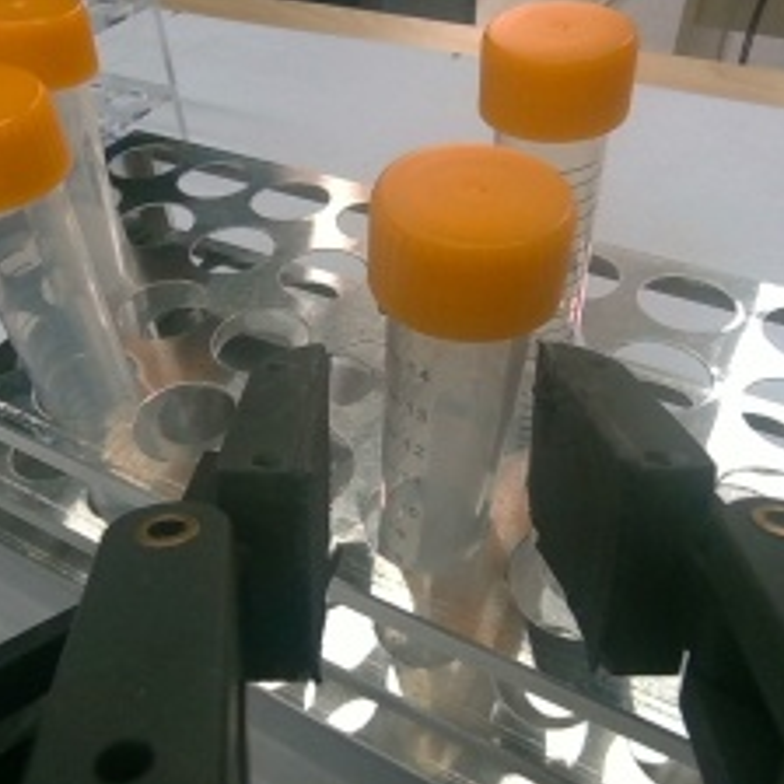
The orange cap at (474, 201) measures 1.8 cm across.
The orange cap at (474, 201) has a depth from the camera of 6.7 cm.
